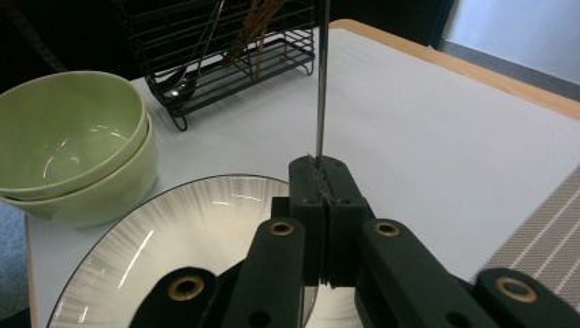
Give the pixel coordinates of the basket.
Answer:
[218, 47]

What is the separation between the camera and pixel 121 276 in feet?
0.66

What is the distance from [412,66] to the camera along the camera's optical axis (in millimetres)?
421

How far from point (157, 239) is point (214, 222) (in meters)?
0.04

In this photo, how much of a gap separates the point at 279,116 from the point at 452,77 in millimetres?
240

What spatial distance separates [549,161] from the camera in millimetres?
277

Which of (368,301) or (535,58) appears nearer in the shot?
(368,301)

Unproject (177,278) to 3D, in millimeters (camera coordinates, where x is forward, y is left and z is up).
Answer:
(56, 21, -22)

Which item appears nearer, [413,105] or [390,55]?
[413,105]

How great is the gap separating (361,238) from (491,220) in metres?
0.22

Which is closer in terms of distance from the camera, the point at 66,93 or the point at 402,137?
the point at 66,93

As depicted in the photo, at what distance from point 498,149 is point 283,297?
32.0 cm

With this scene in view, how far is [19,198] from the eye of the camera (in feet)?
0.63

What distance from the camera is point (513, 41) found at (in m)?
1.48

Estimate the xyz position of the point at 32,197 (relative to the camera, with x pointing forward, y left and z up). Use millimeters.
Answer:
(192, 167, -23)

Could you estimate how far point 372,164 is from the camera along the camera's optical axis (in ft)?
0.94

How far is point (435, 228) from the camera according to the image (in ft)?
0.77

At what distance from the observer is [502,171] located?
0.27m
